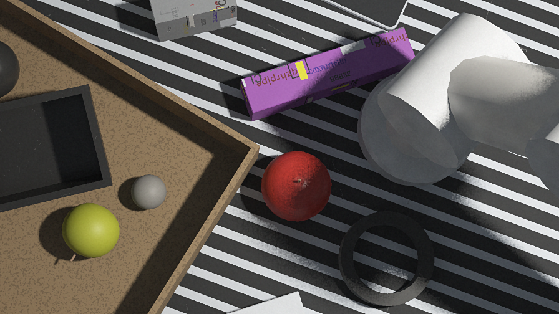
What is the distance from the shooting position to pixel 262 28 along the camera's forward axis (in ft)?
3.245

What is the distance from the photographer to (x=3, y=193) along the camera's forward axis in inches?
35.03

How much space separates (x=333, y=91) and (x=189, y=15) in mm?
180

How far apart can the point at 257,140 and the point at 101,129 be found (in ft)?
0.571

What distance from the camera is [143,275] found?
3.056ft

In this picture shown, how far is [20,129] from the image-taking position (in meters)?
0.888

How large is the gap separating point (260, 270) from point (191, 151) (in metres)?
0.153

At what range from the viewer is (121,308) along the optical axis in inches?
36.39

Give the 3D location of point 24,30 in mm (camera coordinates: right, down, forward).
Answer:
(-288, -143, 970)

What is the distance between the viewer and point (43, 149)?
894 mm

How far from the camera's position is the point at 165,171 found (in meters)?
0.952

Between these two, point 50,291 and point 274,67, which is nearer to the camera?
point 50,291

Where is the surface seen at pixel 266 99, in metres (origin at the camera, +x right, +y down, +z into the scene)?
(-0.014, -0.062, 0.929)

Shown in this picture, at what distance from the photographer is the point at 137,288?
92.9 centimetres

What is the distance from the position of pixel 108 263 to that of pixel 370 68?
356mm

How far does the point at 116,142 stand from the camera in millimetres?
954

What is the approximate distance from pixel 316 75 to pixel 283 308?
0.253 m

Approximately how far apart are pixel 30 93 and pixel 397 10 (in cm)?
42.7

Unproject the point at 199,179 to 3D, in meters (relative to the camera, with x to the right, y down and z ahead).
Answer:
(-0.088, 0.025, 0.953)
